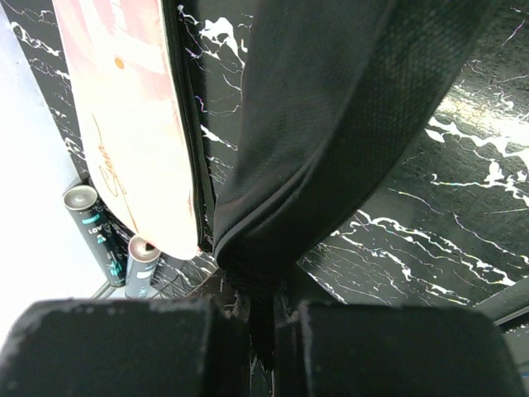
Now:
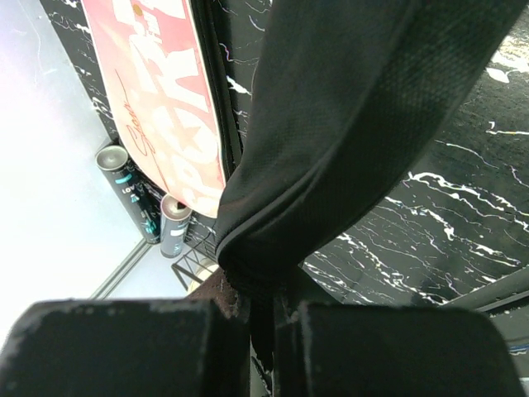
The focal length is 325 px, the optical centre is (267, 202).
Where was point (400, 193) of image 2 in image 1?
[361, 237]
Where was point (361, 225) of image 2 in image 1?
[326, 266]
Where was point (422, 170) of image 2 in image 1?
[379, 215]
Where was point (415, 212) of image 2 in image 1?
[375, 254]
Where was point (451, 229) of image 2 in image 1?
[408, 270]
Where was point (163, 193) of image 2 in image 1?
[131, 234]
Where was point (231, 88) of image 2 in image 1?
[205, 135]
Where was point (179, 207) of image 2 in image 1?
[148, 248]
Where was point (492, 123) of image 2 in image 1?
[434, 175]
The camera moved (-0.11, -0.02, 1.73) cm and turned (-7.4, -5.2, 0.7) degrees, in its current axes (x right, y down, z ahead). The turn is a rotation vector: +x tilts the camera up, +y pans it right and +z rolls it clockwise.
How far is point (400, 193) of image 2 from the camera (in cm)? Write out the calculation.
Match in image 1: (361, 237)
Lens distortion: small
Corrected for the turn = (361, 237) rotated by (7.4, 5.2, -0.7) degrees = (394, 194)
Parallax in x = 394 - 400 = -6 px, too small to triangulate
Depth by eye: about 34.8 cm
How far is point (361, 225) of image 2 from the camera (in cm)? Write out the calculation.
Match in image 1: (326, 266)
Lens distortion: small
Corrected for the turn = (326, 266) rotated by (7.4, 5.2, -0.7) degrees = (356, 223)
Parallax in x = 356 - 361 = -5 px, too small to triangulate
Depth by eye: about 43.1 cm
